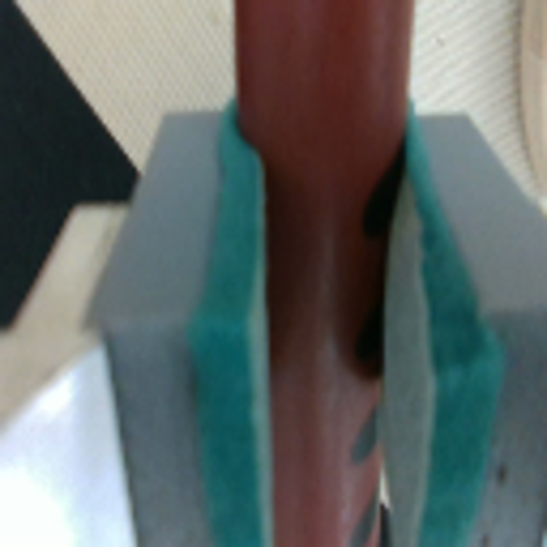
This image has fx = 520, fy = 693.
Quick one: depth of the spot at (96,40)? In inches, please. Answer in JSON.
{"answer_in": 4.8}
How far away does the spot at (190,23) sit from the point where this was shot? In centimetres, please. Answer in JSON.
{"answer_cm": 12.2}
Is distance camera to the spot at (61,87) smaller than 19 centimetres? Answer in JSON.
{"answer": true}
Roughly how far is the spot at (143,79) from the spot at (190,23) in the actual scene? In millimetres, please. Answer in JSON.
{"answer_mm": 15}
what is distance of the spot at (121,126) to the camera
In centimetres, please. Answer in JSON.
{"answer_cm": 12.8}
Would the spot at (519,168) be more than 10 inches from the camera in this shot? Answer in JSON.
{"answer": false}
